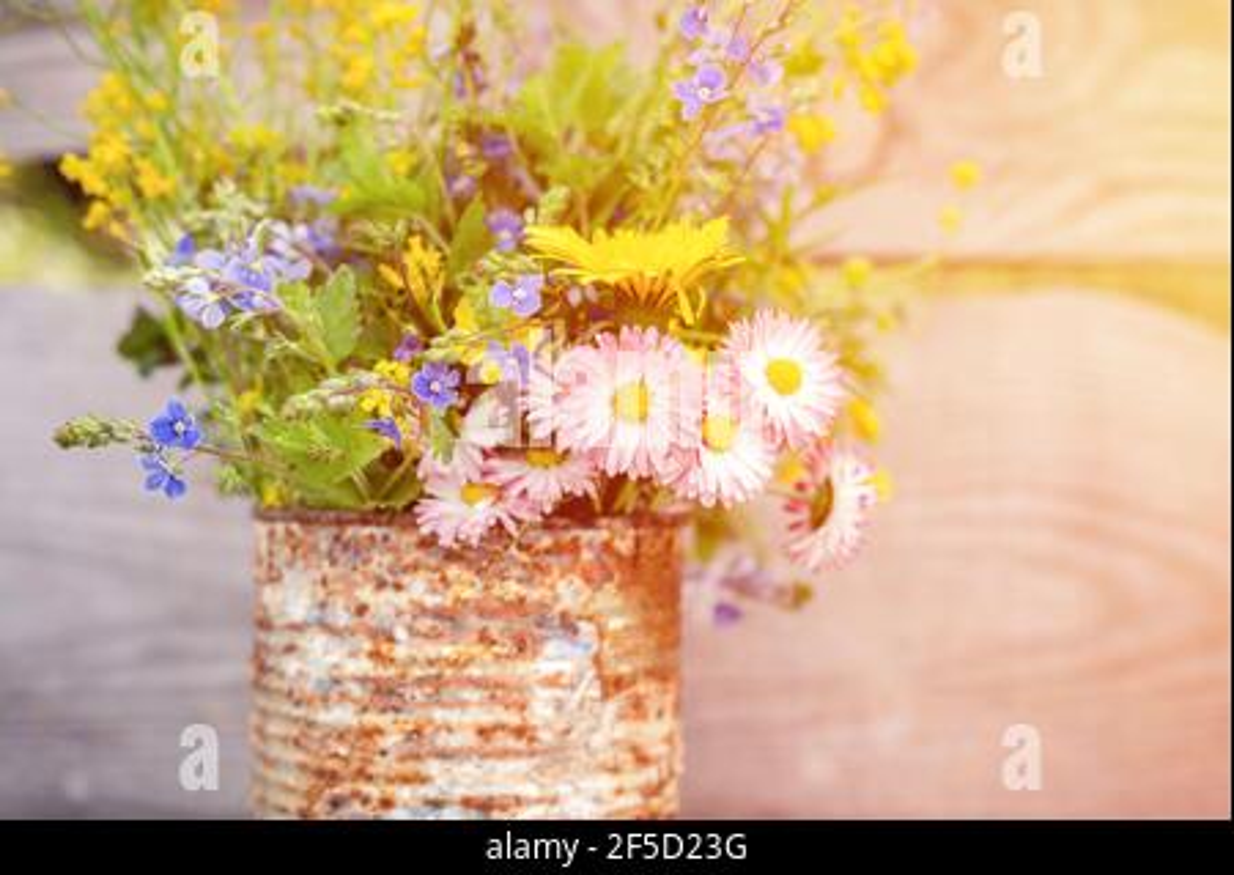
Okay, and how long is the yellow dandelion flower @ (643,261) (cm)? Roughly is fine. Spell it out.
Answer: Four centimetres
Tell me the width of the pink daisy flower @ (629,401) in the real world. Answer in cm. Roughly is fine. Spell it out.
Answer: Three centimetres
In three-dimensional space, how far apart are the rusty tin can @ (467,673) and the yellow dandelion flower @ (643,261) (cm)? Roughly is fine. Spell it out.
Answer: Nine centimetres
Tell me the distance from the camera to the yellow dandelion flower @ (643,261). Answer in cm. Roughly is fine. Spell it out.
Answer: Forty-eight centimetres
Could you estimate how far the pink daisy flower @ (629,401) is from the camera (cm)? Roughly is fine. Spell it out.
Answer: Forty-nine centimetres
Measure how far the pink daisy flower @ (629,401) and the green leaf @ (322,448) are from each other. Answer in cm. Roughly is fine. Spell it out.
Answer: Six centimetres
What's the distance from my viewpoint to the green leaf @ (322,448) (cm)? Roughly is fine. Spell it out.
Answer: Forty-nine centimetres
